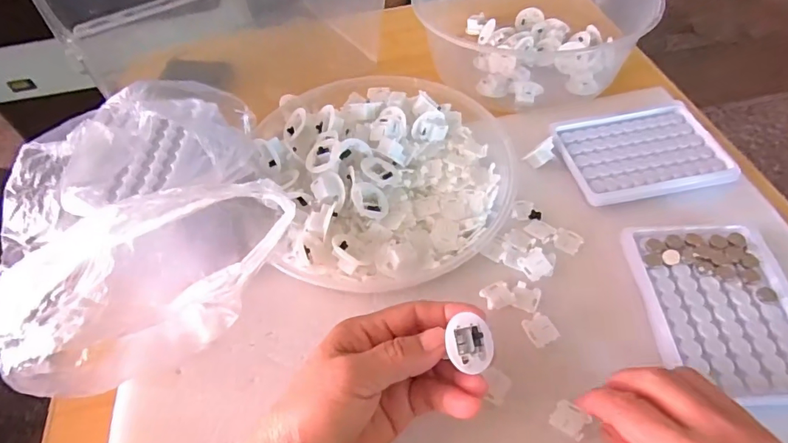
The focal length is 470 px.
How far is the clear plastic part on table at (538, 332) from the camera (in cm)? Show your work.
Opposite edges: (533, 314), (550, 342)
True size ≈ 2.3 cm
Size in pixels = √((550 - 533)² + (342 - 314)²) = 33 px
Depth = focal length · true size / size in pixels = 470 · 2.3 / 33 = 32.8 cm
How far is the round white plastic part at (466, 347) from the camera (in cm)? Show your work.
Opposite edges: (469, 312), (469, 374)
True size ≈ 3.5 cm
Size in pixels = 374 - 312 = 62 px
Depth = focal length · true size / size in pixels = 470 · 3.5 / 62 = 26.5 cm
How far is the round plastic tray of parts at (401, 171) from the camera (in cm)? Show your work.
Opposite edges: (263, 162), (514, 162)
True size ≈ 21.5 cm
Size in pixels = 514 - 263 = 251 px
Depth = focal length · true size / size in pixels = 470 · 21.5 / 251 = 40.3 cm
